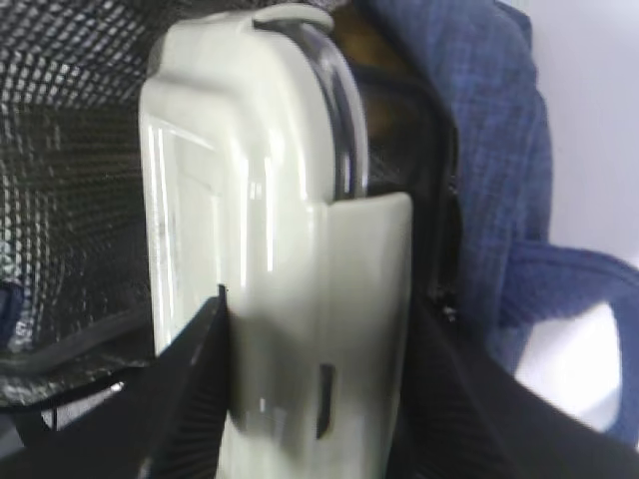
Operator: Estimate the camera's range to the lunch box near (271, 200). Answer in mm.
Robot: 89 millimeters
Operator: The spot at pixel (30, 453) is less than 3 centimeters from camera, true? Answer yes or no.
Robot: no
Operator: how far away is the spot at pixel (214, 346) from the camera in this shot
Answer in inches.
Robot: 3.7 inches
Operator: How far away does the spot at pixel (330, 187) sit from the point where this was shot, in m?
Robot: 0.085 meters
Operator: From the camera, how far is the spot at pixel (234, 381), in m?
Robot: 0.104 meters
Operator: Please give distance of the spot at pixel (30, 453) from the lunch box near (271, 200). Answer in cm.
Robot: 5.1 centimeters
